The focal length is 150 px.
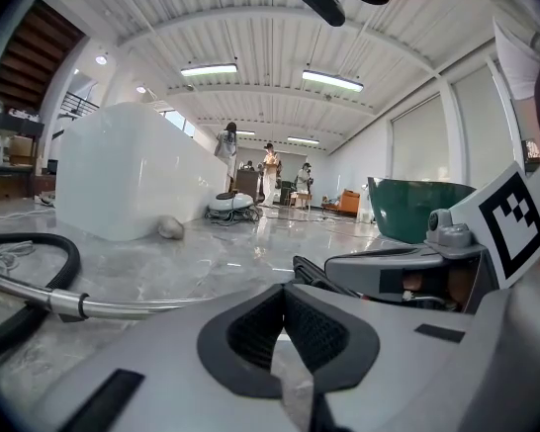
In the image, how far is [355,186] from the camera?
13.227 ft

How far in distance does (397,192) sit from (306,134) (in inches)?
193.77

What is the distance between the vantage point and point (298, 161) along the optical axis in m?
5.80

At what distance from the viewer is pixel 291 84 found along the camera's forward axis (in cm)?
268.3

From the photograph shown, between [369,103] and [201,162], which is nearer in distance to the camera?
[201,162]

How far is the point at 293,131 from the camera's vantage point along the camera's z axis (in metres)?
5.03

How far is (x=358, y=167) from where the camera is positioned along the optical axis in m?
3.91

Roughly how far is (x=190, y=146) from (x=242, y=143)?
18.111ft

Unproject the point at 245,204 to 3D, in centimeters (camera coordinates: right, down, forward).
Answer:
(-22.2, -10.8, 136.3)

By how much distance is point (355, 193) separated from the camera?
347.4 cm

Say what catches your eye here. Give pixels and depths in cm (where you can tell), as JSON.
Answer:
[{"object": "big white block", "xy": [133, 185]}, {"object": "wand", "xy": [114, 302]}, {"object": "dark green tub", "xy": [419, 208], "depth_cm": 86.1}]

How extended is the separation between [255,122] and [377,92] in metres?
3.78

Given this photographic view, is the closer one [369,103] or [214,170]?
[214,170]

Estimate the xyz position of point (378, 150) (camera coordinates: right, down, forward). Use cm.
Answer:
(269.3, -163.7, 302.8)

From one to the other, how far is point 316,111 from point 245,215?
400.2 cm

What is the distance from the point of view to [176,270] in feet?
1.26

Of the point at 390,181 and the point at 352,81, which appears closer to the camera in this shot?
the point at 390,181

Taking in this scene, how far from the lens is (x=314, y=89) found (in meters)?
2.71
